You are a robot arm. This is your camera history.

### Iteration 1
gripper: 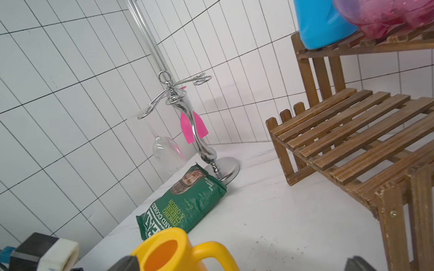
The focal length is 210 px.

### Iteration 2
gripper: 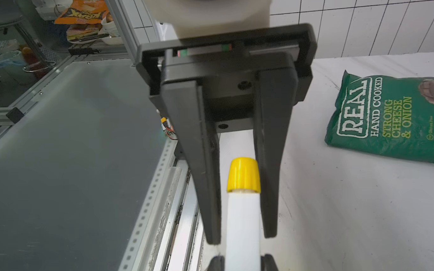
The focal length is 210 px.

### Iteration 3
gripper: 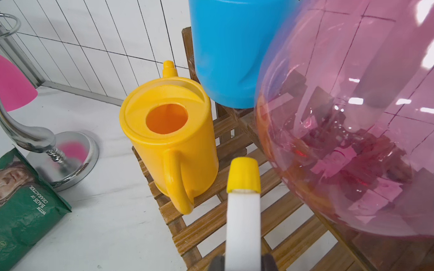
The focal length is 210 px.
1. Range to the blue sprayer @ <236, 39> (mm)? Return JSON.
{"answer_mm": 165}
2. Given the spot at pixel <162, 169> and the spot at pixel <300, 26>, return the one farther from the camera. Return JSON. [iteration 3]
{"answer": "spot at pixel <162, 169>"}
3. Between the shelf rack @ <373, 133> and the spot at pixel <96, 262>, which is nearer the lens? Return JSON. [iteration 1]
{"answer": "shelf rack @ <373, 133>"}
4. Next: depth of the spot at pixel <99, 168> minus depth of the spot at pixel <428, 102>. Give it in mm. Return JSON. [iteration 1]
{"answer_mm": 511}
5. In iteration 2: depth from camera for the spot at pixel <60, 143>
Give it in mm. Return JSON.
{"answer_mm": 502}
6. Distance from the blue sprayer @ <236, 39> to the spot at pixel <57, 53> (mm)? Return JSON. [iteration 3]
{"answer_mm": 688}
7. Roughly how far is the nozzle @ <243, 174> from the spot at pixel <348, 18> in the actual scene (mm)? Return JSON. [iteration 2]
{"answer_mm": 661}
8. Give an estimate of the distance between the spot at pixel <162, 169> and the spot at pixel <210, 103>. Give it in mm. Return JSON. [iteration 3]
{"answer_mm": 82}
